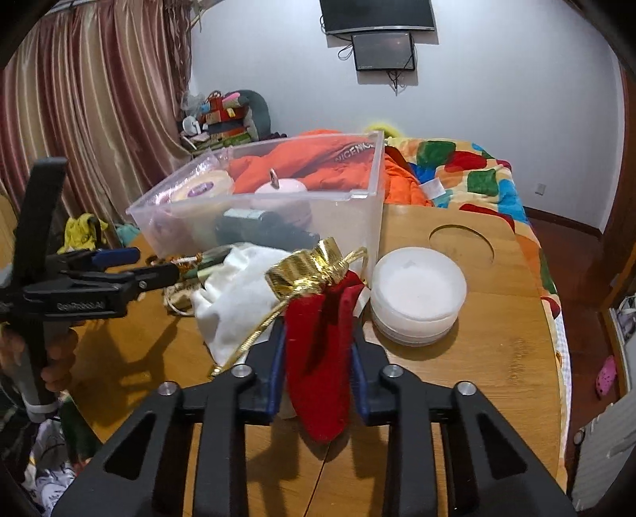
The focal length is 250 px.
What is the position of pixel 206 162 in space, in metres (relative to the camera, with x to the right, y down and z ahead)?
(-0.124, -0.119, 0.251)

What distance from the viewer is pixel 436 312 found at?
127 millimetres

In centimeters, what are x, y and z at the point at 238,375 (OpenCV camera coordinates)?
(-2.4, 3.7, 7.2)

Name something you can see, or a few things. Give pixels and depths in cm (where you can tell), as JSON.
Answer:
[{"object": "clear bin", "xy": [258, 207]}, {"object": "red pouch", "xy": [318, 358], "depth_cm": 9.8}]

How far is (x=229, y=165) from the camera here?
315 millimetres

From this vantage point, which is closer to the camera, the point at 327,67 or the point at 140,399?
the point at 140,399

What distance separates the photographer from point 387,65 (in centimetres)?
113.1

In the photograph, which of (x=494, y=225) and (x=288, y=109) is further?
(x=288, y=109)

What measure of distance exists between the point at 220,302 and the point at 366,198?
10.2cm

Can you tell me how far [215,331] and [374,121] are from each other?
1.791 meters

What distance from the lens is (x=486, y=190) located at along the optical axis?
1.718ft

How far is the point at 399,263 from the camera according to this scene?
0.518ft

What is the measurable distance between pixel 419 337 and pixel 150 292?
0.250 metres

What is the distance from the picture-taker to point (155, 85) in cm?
126.0

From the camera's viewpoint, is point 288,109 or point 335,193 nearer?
point 335,193

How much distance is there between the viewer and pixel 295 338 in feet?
0.328

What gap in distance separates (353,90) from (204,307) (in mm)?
1798

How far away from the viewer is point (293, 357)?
98 millimetres
